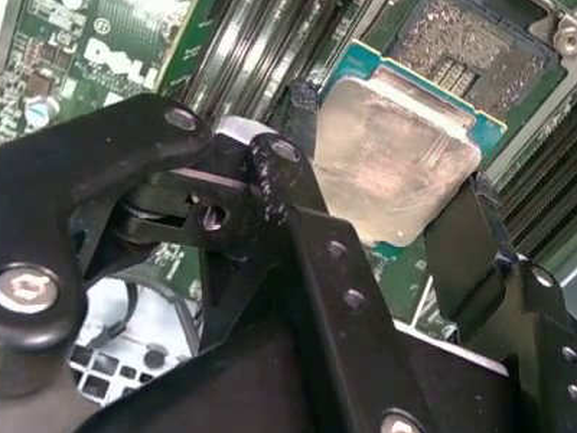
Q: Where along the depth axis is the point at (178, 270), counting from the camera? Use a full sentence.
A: From the viewpoint of this photo, the point at (178, 270) is 25.5 centimeters away.
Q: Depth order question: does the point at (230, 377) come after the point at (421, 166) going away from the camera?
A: no
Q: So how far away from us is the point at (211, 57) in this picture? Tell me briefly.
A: The point at (211, 57) sits 19.2 centimeters from the camera.
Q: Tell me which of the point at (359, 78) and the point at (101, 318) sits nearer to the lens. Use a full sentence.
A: From the camera's viewpoint, the closer of the point at (359, 78) and the point at (101, 318) is the point at (359, 78).
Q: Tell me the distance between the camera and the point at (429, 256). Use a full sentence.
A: The point at (429, 256) appears at a camera distance of 14.8 centimeters.
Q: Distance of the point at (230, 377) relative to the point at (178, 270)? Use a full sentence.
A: The estimated distance from the point at (230, 377) to the point at (178, 270) is 19.1 centimeters.
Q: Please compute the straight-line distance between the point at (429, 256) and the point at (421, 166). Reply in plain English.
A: Straight-line distance, the point at (429, 256) to the point at (421, 166): 2.4 centimeters.
